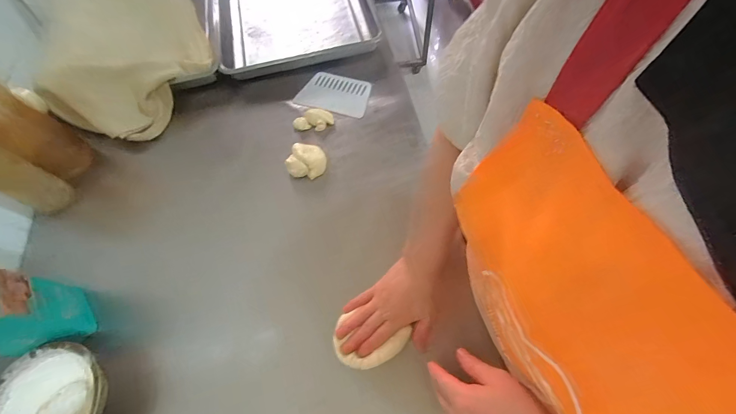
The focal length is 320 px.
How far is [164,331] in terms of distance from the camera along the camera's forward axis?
71.3 cm

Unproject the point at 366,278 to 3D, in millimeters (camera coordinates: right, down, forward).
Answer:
(-4, 196, 864)

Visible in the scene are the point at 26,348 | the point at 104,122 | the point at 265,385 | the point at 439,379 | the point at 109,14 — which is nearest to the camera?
the point at 439,379

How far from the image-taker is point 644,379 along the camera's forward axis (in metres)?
0.171

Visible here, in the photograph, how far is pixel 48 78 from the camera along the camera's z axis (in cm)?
58.1

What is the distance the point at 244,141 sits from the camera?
660 mm

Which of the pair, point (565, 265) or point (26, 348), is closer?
point (565, 265)

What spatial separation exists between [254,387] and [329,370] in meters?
0.172

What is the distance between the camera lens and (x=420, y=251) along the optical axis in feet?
1.541

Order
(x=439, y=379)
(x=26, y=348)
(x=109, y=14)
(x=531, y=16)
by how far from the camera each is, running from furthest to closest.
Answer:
(x=109, y=14)
(x=26, y=348)
(x=439, y=379)
(x=531, y=16)

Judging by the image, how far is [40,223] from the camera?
0.602 meters

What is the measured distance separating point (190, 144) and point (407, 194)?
17.96 inches

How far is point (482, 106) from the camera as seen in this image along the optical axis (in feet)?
0.870

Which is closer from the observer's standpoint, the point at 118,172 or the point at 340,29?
the point at 118,172

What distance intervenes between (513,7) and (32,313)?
65.8 centimetres

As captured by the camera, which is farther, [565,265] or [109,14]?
[109,14]

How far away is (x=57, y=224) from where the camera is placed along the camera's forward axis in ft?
2.034

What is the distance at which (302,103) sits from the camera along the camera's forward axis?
2.333 feet

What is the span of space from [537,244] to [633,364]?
0.260ft

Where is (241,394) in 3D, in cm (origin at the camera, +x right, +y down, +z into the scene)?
(-28.4, 42.1, 71.1)

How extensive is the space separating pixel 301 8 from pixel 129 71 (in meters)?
0.562

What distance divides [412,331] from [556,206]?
0.338 metres

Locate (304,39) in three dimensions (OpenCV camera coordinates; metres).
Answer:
(-0.160, -0.421, 0.795)
